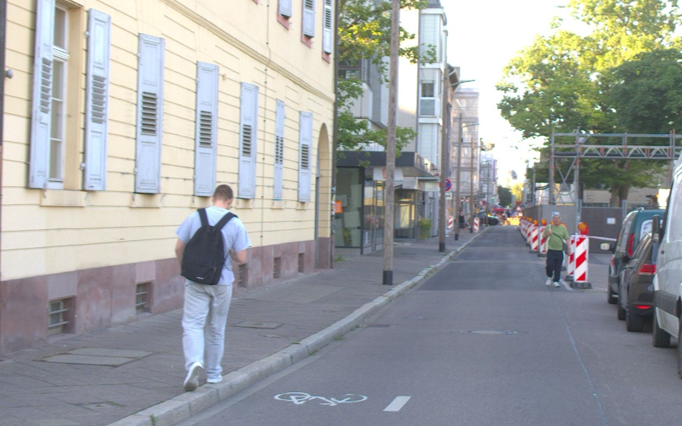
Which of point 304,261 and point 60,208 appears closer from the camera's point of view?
point 60,208

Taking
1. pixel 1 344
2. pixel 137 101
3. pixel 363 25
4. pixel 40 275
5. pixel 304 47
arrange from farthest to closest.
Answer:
pixel 363 25 > pixel 304 47 > pixel 137 101 > pixel 40 275 > pixel 1 344

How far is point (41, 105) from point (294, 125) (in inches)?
627

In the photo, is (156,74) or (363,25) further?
(363,25)

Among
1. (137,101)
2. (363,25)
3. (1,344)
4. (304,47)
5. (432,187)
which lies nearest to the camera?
(1,344)

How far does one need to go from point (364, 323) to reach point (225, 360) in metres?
8.49

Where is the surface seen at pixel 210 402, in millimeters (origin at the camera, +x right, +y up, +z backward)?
(-1041, -1510, -11392)

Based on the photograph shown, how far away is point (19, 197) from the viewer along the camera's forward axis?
45.1 feet

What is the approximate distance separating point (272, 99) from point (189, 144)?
6.95m

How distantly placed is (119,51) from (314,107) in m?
16.5

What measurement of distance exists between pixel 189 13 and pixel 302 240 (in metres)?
11.4

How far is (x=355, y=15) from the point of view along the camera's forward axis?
137ft

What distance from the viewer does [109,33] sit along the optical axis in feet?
53.4

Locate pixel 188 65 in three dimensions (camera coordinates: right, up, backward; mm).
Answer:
(-2193, 2121, -20539)

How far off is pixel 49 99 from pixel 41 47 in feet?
1.74

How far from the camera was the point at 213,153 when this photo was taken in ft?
71.7

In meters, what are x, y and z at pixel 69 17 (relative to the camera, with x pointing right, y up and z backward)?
(-3.00, 2.14, -15.71)

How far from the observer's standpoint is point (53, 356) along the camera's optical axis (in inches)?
520

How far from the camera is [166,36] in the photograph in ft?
60.9

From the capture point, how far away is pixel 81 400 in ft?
35.0

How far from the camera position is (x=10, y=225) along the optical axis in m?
13.3

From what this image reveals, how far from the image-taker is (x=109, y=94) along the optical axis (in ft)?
53.5

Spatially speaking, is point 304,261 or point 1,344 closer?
point 1,344
